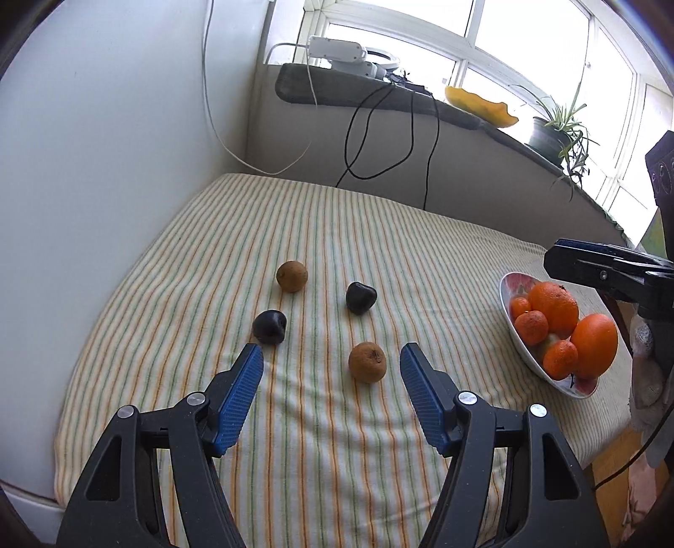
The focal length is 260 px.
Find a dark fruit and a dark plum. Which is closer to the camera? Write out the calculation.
Dark fruit: at (361, 297), depth ~ 20.3 cm
Dark plum: at (269, 326), depth ~ 16.4 cm
Depths: 16.4 < 20.3
Answer: dark plum
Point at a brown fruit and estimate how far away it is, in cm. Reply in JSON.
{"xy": [367, 361], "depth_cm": 15.5}
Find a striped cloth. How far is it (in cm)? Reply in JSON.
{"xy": [337, 235], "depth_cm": 28.8}
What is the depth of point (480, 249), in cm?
34.2
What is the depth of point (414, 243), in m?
0.307
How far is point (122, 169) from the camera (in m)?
0.144
